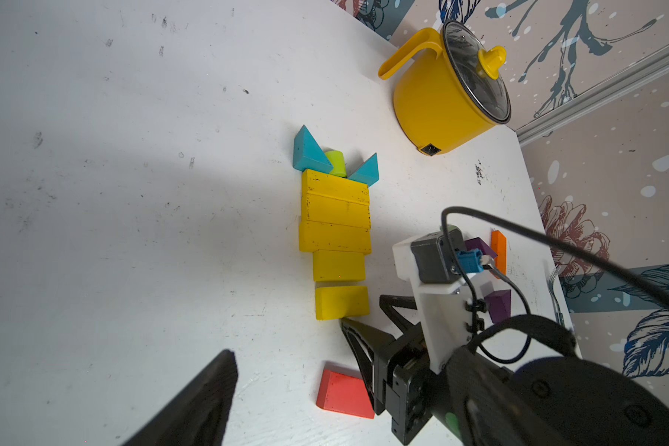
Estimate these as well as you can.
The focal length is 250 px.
Identify whether the yellow pot at <451, 99> is left or right of the gripper in the image.
a. right
b. left
=> a
How much do the fingers need to go left or right to get in line with the yellow rectangular block at <337, 265>?
=> Left by 0.005 metres
What distance separates the teal triangle at <364, 175> from the camera?
a. 0.214 metres
b. 0.319 metres
c. 0.143 metres
=> b
How much left-right adjustment before the fingers are lined up with the teal triangle at <364, 175>?
a. right by 0.029 metres
b. left by 0.029 metres
=> a
